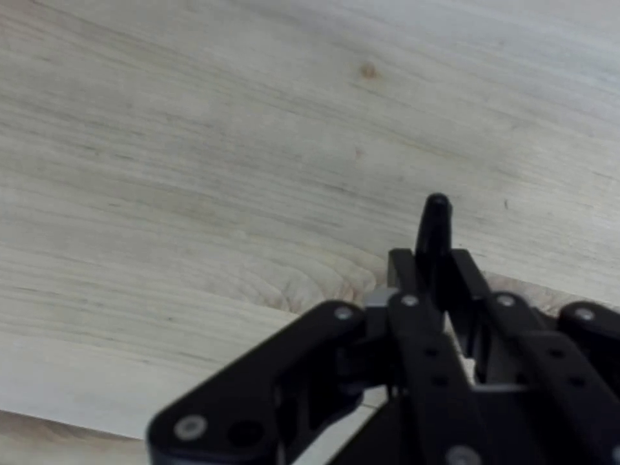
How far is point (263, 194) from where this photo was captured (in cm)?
19.9

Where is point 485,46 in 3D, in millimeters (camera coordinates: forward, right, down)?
(178, 67, -72)

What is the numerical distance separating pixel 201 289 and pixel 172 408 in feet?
0.408

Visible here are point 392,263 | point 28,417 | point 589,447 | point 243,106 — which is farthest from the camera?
point 28,417

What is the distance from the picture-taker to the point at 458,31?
0.580 feet

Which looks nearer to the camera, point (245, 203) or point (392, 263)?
point (392, 263)

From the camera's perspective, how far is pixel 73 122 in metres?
0.195

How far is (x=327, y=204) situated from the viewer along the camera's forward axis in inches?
7.82

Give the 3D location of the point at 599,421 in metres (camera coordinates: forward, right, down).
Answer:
(0.073, 0.047, 0.031)

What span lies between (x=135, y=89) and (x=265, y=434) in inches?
5.95

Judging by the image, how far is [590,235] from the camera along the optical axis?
0.196m

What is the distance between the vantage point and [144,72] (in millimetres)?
188

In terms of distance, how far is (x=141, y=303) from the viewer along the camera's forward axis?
0.216m

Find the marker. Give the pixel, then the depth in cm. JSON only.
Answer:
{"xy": [435, 222], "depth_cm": 15.7}

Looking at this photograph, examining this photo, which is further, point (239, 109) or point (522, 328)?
point (239, 109)

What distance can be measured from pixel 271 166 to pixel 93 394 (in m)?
0.139

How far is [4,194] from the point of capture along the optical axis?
205 mm

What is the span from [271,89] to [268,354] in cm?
11.7
